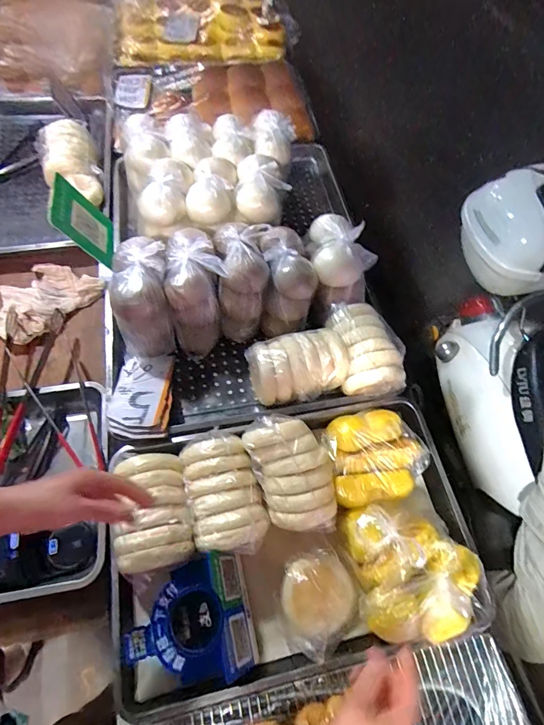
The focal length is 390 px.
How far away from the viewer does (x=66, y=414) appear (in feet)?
2.451

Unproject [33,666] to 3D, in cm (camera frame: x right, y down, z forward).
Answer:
(-69.1, 87.9, 113.1)

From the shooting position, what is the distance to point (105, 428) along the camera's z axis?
2.299 ft

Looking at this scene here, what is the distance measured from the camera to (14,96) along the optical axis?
89.4 cm

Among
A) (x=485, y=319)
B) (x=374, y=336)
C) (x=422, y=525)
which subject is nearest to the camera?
(x=422, y=525)

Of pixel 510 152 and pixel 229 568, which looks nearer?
pixel 229 568

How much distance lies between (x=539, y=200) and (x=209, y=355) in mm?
883

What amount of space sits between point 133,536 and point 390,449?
0.449 m

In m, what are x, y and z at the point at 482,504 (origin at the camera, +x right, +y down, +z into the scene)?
(0.597, 0.403, 1.109)

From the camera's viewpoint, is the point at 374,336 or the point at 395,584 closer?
the point at 395,584

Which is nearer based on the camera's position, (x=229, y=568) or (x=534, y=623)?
(x=229, y=568)

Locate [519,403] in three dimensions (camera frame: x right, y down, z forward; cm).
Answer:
(60.6, 10.1, 95.8)

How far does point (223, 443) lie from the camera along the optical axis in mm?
651

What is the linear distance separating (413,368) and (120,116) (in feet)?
4.068

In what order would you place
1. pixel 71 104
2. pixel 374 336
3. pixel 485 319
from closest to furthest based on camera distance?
pixel 374 336
pixel 71 104
pixel 485 319

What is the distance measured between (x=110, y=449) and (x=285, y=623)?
1.343 feet

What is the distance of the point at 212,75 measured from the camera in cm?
117.7

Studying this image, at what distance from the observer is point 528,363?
962 mm

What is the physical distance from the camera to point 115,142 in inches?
38.64

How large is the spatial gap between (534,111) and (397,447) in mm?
978

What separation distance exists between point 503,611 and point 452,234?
42.28 inches

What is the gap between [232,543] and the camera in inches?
23.21

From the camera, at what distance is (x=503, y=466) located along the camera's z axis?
1101mm
